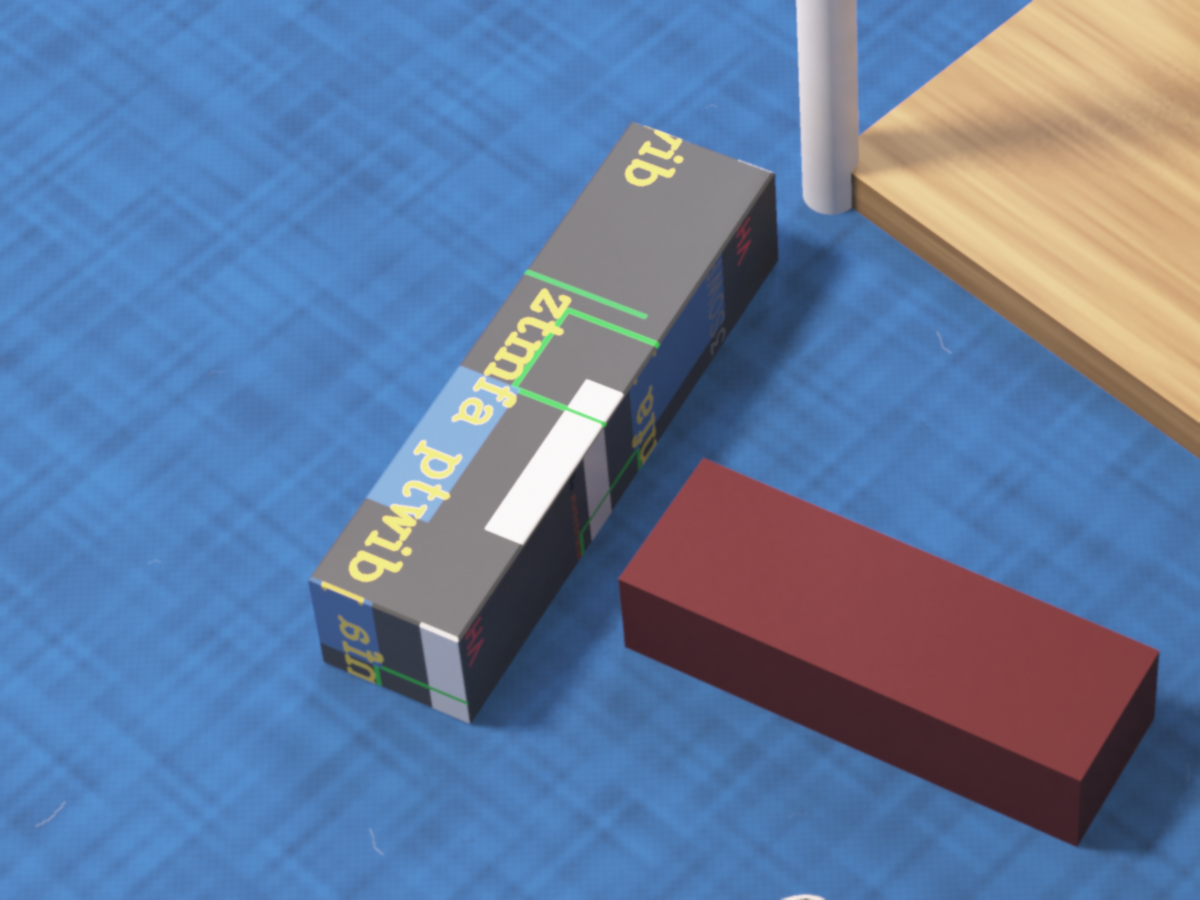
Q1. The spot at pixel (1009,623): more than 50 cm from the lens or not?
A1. yes

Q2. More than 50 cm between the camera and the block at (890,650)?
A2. yes

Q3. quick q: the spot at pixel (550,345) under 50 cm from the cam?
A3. no

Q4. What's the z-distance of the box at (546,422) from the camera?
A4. 112.7 cm

